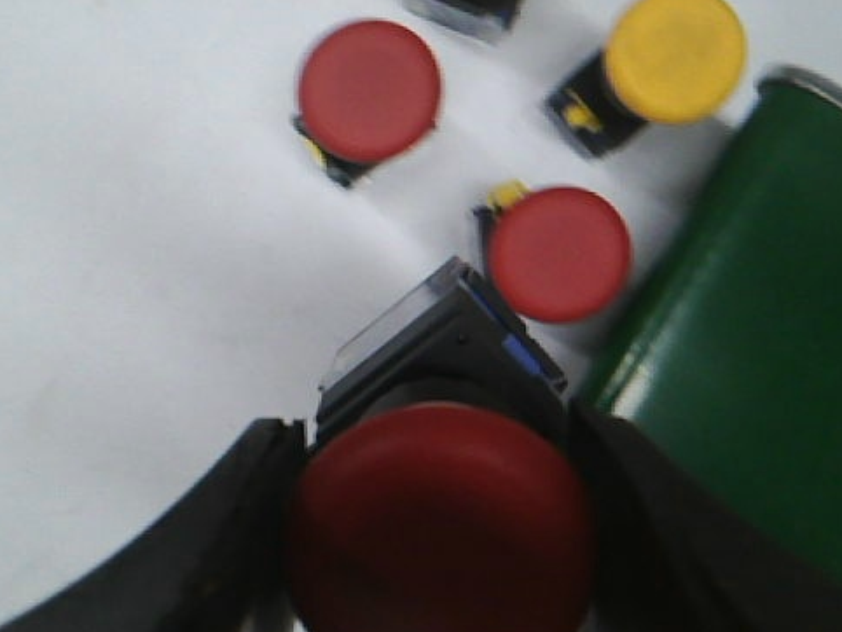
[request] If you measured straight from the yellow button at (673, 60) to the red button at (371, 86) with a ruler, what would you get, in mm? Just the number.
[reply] 80
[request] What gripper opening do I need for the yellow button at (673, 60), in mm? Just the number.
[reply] 38
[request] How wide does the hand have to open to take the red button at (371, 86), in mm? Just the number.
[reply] 38
